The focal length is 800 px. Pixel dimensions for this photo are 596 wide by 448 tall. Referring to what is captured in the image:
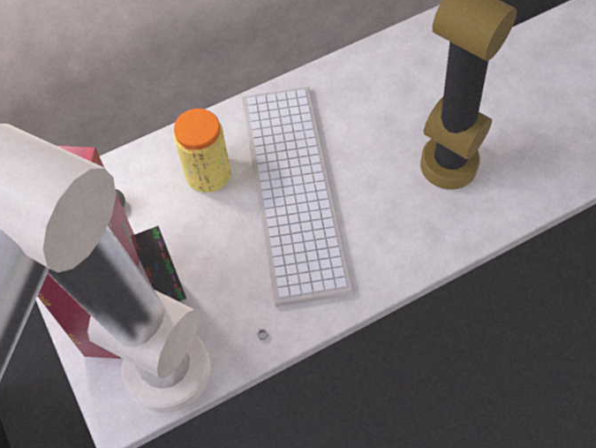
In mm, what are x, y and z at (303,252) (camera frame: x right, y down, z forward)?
(9, 47, 1350)

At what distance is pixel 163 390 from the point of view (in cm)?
122.0

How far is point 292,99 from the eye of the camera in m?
1.505

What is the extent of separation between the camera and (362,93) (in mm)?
1528

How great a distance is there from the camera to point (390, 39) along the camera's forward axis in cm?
159.1

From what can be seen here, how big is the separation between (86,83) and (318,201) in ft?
1.722

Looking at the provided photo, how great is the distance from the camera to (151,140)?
58.72 inches

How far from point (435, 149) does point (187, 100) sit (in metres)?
0.609

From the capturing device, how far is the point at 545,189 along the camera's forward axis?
4.621 ft

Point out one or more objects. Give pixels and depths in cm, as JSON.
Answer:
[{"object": "jar", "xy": [202, 150], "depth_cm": 131.8}, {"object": "keyboard", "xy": [295, 198], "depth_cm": 140.2}, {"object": "box", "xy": [158, 262], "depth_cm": 119.7}]

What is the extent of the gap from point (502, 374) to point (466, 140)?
868 mm

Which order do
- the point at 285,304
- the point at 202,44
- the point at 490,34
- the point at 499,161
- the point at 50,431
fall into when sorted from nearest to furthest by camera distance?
the point at 490,34, the point at 285,304, the point at 499,161, the point at 202,44, the point at 50,431

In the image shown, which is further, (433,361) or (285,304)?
(433,361)

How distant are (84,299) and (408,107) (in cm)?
81.9

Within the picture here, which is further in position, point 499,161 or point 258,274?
point 499,161

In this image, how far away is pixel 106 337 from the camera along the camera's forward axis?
1.074 m

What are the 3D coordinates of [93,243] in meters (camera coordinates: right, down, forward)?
(-0.195, 0.018, 0.764)

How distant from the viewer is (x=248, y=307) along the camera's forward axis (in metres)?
1.319
